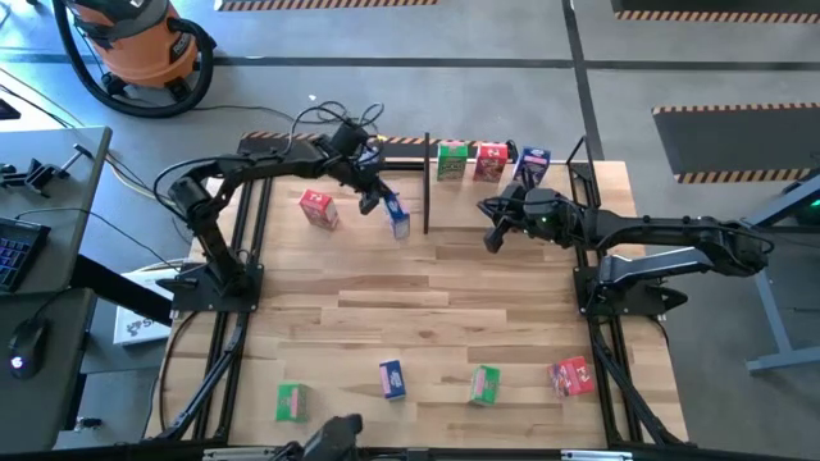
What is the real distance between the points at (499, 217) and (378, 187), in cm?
29.6
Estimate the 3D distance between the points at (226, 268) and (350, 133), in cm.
40.2
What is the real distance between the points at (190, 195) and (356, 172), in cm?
36.0
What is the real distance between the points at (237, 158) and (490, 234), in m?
0.51
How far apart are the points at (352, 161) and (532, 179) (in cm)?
40.7
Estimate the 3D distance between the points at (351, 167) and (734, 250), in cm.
75.7
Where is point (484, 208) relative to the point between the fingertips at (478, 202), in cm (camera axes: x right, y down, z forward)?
0.9, 1.3, -2.9
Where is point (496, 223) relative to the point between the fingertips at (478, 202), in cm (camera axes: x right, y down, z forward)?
2.9, 4.8, -5.5
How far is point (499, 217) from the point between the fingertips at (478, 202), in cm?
7.9
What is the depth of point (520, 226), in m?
0.84
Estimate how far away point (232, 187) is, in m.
0.73
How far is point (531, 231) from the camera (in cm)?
82.9
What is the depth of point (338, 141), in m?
0.89
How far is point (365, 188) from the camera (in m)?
0.97
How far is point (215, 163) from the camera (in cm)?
72.7
